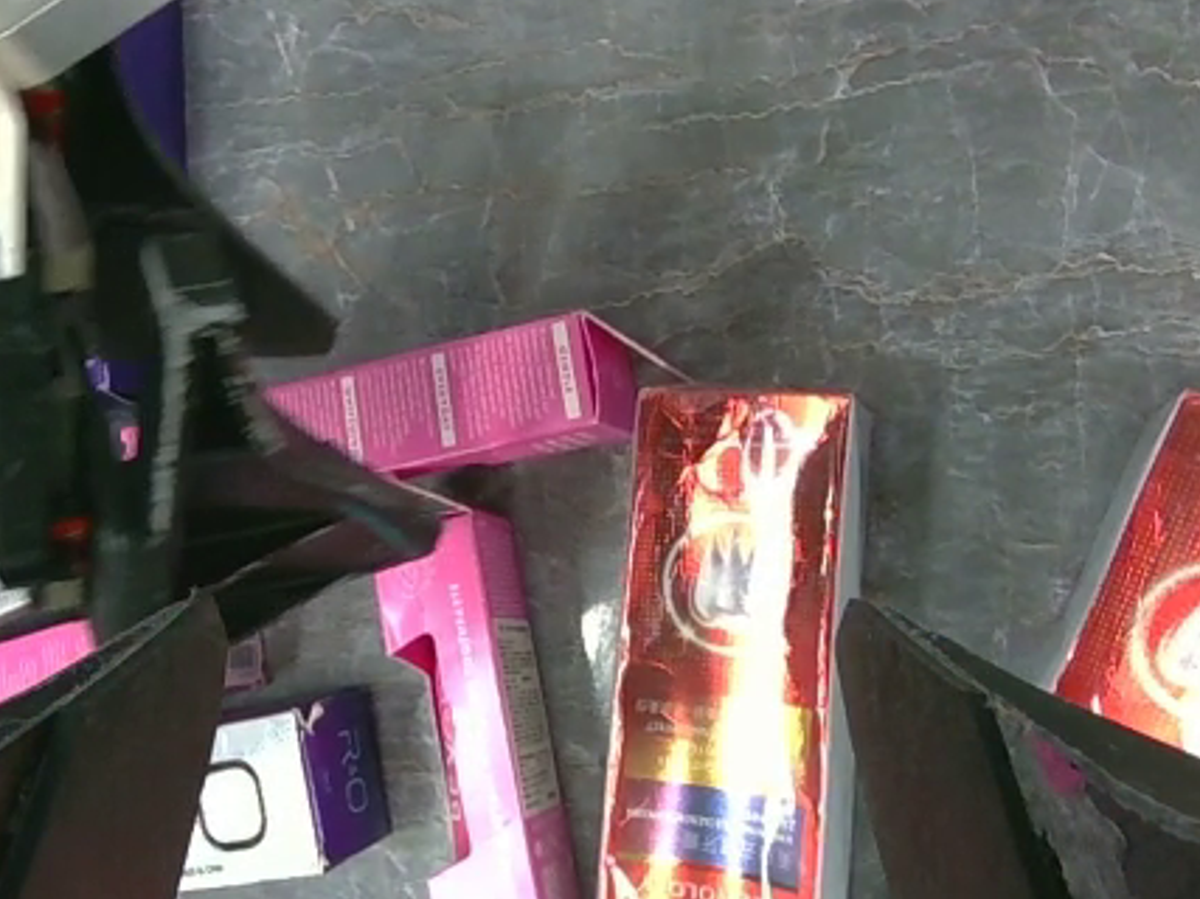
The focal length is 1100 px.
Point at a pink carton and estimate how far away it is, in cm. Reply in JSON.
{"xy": [532, 389], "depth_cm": 29.9}
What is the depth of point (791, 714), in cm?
26.5
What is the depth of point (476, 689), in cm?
29.8
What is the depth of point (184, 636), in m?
0.13
